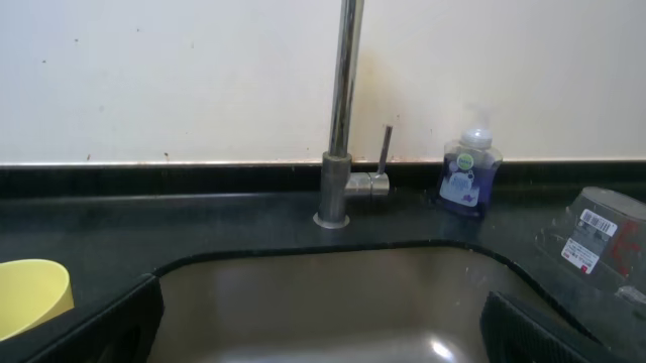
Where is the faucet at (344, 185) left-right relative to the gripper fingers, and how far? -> That's 2.3cm right.
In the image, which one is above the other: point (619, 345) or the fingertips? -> The fingertips appear above point (619, 345) in the image.
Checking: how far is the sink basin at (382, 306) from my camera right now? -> The depth is 42.8cm.
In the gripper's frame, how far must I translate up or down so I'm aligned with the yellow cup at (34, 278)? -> The gripper should go 9.3cm down.
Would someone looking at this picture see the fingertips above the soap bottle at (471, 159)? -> No.
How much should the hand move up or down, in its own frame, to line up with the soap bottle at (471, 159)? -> It's 11.9cm down in the gripper's frame.
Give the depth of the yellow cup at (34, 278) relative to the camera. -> The depth is 22.9cm.
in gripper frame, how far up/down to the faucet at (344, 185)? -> The gripper should go 12.6cm down.
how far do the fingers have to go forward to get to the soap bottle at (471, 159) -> 36.3cm more.
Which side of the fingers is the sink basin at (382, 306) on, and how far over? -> My estimate is 7.3cm right.
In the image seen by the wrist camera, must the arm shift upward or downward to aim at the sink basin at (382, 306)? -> It's down.
